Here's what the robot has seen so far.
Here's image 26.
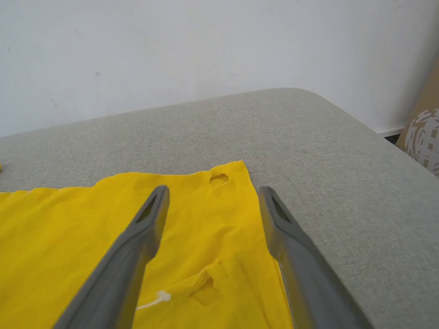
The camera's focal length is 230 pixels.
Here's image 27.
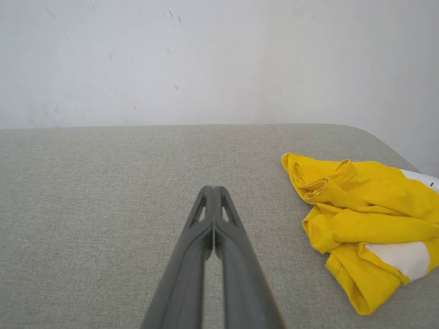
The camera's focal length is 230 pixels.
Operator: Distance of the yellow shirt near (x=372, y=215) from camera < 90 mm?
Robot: No.
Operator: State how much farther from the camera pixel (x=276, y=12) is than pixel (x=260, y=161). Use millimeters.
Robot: 151 mm.
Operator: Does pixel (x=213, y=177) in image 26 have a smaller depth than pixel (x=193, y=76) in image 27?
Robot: Yes.
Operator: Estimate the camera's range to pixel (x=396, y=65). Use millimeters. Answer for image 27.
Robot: 553 mm.
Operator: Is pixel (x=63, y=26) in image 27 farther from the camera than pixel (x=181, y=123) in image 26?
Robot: Yes.
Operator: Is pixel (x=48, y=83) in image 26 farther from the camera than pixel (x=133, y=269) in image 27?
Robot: Yes.
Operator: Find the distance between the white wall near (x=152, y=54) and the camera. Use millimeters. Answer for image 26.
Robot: 503 mm.
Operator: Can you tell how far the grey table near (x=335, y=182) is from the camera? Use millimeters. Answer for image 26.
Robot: 239 mm.
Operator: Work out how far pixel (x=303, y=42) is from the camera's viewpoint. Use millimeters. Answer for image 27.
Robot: 530 mm.
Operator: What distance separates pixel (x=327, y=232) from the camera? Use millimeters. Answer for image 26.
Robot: 198 mm.
